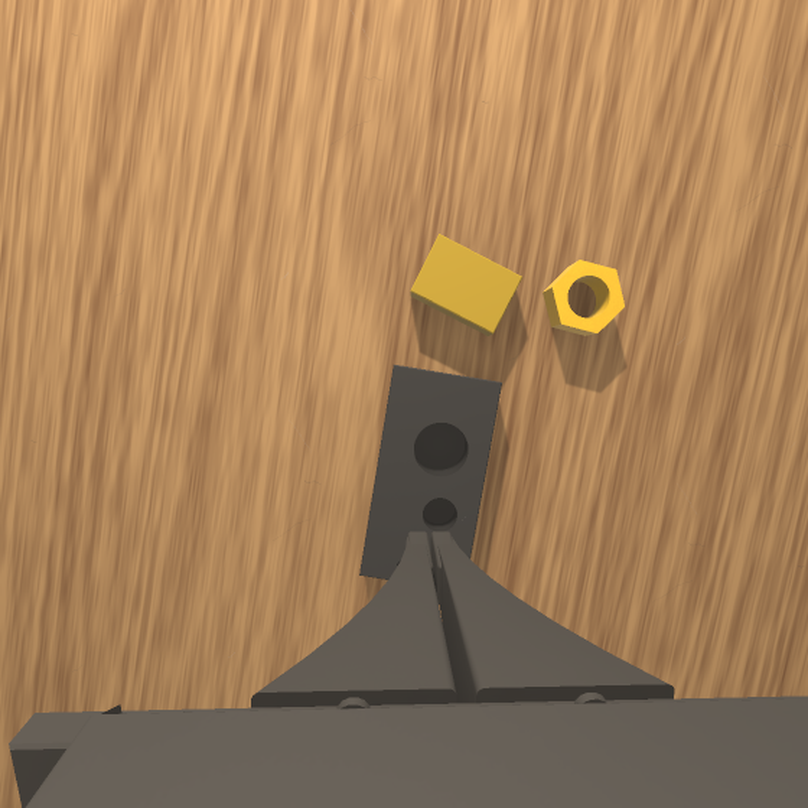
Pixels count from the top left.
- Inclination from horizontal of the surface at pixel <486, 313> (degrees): 0
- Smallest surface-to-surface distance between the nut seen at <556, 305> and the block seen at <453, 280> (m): 0.012
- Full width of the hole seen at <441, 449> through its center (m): 0.022
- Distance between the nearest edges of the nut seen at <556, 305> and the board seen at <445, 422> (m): 0.033
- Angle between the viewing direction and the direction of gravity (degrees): 4
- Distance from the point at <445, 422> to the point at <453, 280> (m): 0.055
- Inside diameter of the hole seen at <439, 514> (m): 0.014
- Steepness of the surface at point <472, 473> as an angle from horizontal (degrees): 0
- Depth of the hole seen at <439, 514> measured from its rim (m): 0.010
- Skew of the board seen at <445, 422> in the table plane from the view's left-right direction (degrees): 81
